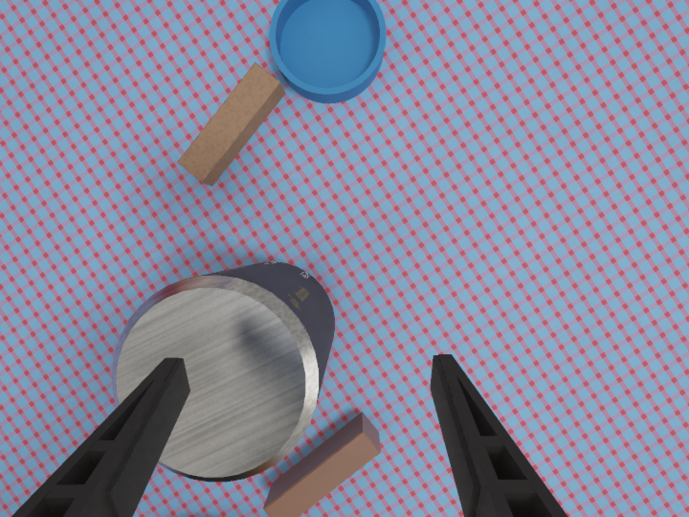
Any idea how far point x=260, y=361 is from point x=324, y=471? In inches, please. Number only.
4.7
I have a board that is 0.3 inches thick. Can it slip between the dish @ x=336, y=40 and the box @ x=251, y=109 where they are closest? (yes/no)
No
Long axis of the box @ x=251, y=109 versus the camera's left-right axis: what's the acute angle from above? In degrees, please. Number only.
51
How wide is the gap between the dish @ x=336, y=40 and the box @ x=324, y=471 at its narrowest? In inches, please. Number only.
7.3
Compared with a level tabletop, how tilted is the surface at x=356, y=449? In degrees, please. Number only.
0
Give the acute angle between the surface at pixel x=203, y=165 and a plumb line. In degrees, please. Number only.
90
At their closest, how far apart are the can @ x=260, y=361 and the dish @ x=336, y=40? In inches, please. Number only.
3.8
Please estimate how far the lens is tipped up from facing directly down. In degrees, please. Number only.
3
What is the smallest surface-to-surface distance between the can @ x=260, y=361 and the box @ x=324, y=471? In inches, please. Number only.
1.5
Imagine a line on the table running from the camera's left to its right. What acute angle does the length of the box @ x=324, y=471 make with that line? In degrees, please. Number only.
39
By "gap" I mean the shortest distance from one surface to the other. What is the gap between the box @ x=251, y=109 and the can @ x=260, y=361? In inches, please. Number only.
2.1
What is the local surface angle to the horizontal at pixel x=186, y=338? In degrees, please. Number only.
0
